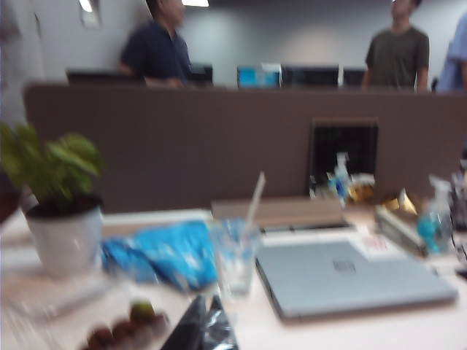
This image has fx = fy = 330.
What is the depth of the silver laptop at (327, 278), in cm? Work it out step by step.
True span ≈ 32.1 cm
Edge pixels: (264, 284), (427, 269)
Span in the image = √((427 - 264)² + (284 - 269)²) = 164 px
Distance = focal length × true span / span in the image = 330 × 32.1 / 164 = 64.6 cm
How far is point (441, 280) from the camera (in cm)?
60.6
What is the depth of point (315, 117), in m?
0.88
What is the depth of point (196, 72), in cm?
405.5
